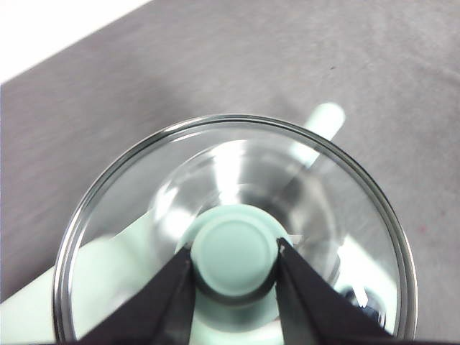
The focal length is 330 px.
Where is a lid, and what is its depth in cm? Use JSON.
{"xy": [284, 181], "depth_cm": 18.6}
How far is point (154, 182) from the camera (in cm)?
17.8
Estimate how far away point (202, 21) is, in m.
0.526
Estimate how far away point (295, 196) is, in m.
0.186
